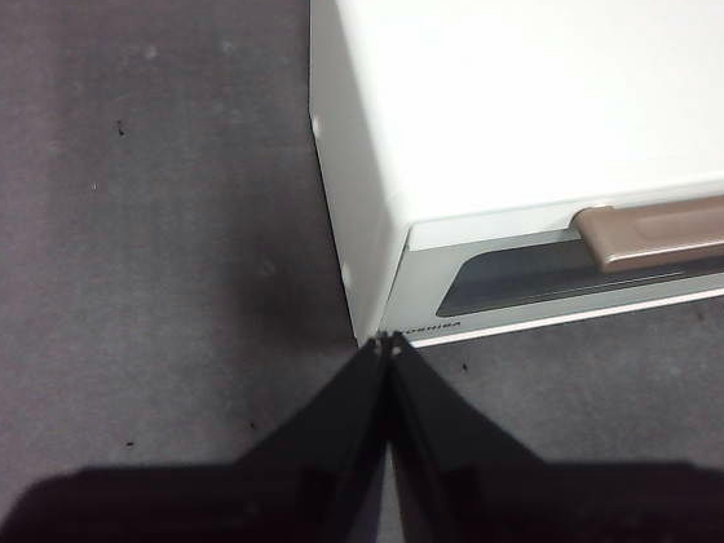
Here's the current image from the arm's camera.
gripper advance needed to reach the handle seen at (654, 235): 124 mm
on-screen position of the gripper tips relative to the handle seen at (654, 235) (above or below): below
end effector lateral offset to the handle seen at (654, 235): 110 mm to the right
